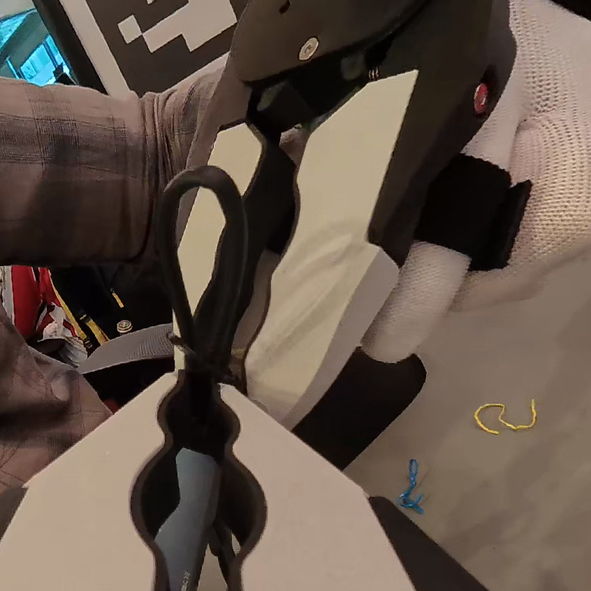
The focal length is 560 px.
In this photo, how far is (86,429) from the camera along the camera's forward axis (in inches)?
15.43

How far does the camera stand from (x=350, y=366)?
17.55 inches

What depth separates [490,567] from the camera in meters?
0.251

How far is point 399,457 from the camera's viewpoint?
350 mm

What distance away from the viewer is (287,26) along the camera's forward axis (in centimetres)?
18.4

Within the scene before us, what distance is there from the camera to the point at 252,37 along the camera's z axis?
195 mm

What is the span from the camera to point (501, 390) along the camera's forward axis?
0.379 meters

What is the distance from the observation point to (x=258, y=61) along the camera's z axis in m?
0.187

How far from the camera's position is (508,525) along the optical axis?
0.271 m
